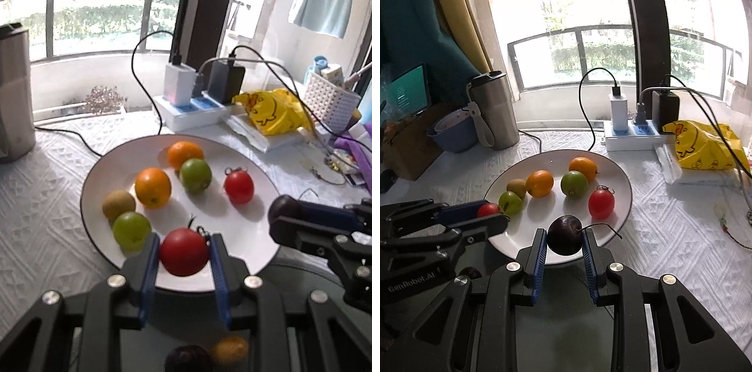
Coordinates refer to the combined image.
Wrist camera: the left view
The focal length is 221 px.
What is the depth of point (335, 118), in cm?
34.1
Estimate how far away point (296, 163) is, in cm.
29.8
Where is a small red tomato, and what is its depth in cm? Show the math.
Pixel: (239, 187)
Edges: (238, 167), (239, 205)
Span in pixels = sqrt((239 - 238)^2 + (205 - 167)^2) = 38 px
Physical span ≈ 3.6 cm
Distance = focal length * physical span / span in pixels = 221 * 3.6 / 38 = 20.9 cm
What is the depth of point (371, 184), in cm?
27.3
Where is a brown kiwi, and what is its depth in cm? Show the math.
Pixel: (118, 205)
Edges: (103, 213), (133, 195)
Span in pixels = sqrt((133 - 103)^2 + (213 - 195)^2) = 35 px
Physical span ≈ 2.8 cm
Distance = focal length * physical span / span in pixels = 221 * 2.8 / 35 = 17.7 cm
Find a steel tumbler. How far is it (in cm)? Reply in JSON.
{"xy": [5, 94], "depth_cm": 15.7}
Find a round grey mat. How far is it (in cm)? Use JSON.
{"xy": [299, 277], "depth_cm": 16.9}
